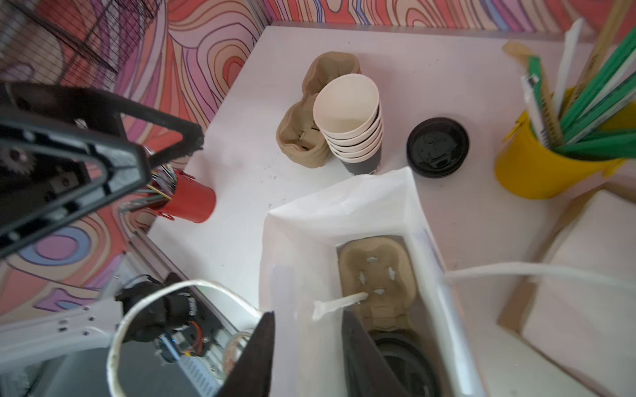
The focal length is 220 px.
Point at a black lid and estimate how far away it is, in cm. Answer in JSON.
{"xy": [438, 144], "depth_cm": 38.7}
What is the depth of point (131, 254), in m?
0.63
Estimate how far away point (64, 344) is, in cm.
32.4
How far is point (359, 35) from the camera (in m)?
0.57
